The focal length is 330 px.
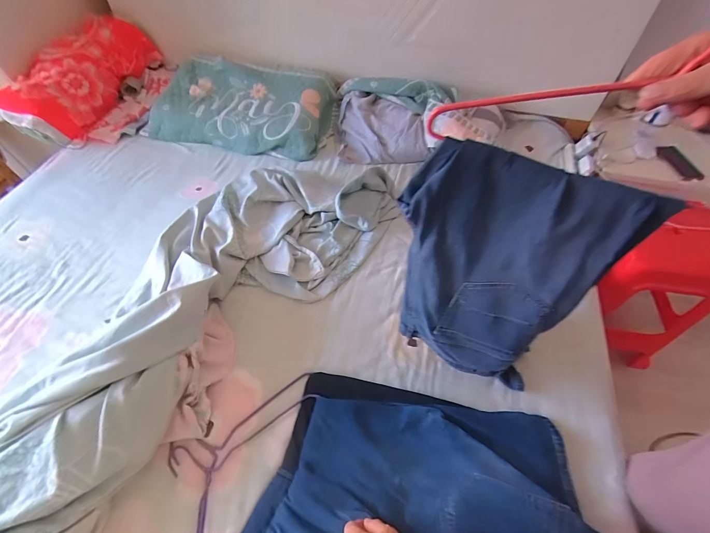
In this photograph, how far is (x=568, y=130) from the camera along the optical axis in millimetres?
1122

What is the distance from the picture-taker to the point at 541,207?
0.39m

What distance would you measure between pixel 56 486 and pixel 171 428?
16.6 centimetres

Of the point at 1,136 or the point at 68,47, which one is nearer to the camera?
the point at 68,47

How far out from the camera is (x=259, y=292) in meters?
0.83

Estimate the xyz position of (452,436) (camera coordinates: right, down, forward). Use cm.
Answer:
(18.5, 32.2, 62.8)

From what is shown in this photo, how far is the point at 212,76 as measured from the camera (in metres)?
1.17

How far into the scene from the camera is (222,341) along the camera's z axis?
0.77 meters

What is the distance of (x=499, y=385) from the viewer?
2.345 ft

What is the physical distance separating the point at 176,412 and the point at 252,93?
100.1 centimetres

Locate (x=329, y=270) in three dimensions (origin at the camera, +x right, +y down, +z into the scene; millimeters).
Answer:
(-64, 11, 852)

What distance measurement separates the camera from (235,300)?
0.82 meters

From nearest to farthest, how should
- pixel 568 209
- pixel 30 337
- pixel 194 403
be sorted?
pixel 568 209 < pixel 194 403 < pixel 30 337

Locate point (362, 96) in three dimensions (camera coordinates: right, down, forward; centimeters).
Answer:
(2.6, -58.2, 114.0)

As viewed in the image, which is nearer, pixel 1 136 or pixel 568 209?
pixel 568 209

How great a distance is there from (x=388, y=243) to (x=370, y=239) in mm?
51

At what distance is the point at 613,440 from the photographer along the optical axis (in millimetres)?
652

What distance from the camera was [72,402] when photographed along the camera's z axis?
553 mm

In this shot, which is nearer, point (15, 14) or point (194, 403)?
point (194, 403)

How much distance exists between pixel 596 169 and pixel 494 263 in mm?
827

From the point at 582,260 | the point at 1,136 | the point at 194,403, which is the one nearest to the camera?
the point at 582,260

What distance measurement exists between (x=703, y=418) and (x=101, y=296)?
1749 millimetres

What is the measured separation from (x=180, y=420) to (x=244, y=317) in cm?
24.7
